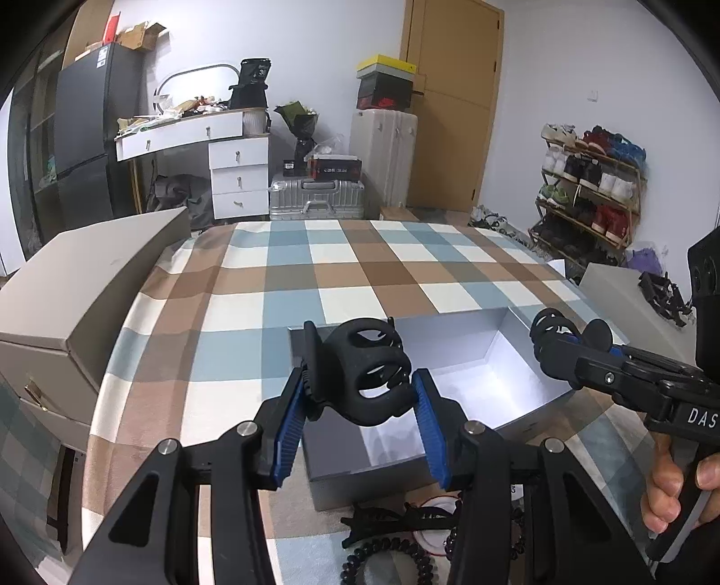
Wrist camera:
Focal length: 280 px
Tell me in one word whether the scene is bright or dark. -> Bright
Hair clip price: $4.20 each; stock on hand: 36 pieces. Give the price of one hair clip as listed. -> One hair clip is listed at $4.20.
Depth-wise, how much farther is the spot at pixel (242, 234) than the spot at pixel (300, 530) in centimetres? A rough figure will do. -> 30 cm behind.
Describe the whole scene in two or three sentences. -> A wide-angle view shows a table with a checked cloth in blue, brown and white, with an open grey box on it and a black gripper holding a dark, curved object above the box. A second gripper is held by a hand on the right. Behind the table are a white desk with drawers, suitcases, a wooden door and a rack full of shoes.
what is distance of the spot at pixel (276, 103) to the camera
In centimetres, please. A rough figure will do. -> Estimated at 140 cm.
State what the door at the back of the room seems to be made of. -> Light brown wood
